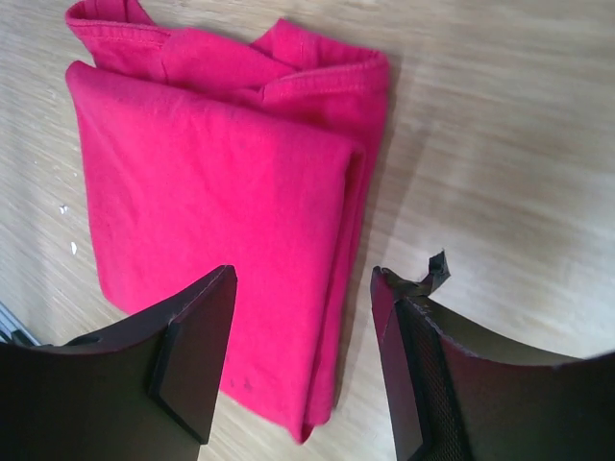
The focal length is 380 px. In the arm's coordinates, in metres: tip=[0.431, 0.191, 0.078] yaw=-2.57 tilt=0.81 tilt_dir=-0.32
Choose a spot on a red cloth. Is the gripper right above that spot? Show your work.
Red cloth: pixel (232, 151)
Where the gripper would land: (363, 240)
Error right in the picture ≈ -0.062 m
Error up in the picture ≈ 0.044 m
Picture right, in the arm's axes = (cos(yaw), sin(yaw)) = (cos(-2.57), sin(-2.57)) = (-0.841, -0.541)
Picture up, in the arm's axes = (-sin(yaw), cos(yaw)) = (0.541, -0.841)
Move = error right · picture right + error up · picture up = -0.062 · (-0.841, -0.541) + 0.044 · (0.541, -0.841) = (0.076, -0.003) m
New position = tip + move = (0.431, 0.191) + (0.076, -0.003) = (0.507, 0.188) m
Length of the move = √(0.076² + (-0.003)²) = 0.076 m
Lined up (within 0.02 m)? 0.076 ≥ 0.02, so no
